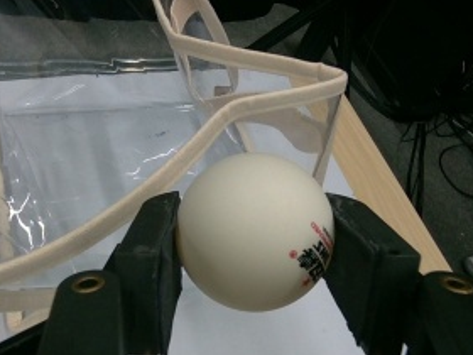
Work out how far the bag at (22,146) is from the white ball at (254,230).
0.326 metres
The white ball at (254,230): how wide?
0.036 metres
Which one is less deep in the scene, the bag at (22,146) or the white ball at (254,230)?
The white ball
